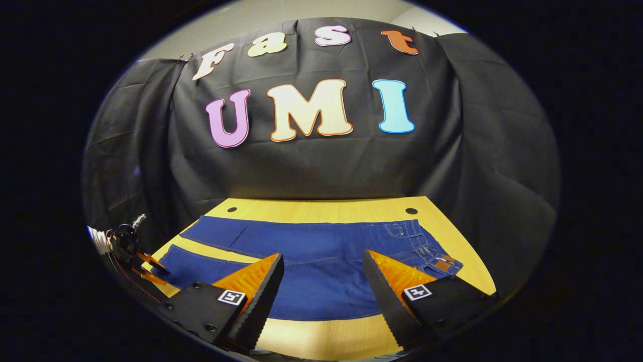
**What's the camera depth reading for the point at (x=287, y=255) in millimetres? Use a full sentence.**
The distance between the camera and the point at (x=287, y=255) comes out to 429 millimetres.

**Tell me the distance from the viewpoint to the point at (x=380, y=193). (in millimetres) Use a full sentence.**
The camera sees the point at (x=380, y=193) at a depth of 792 millimetres.

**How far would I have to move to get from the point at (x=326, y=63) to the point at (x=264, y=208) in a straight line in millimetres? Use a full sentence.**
As the crow flies, the point at (x=326, y=63) to the point at (x=264, y=208) is 886 millimetres.

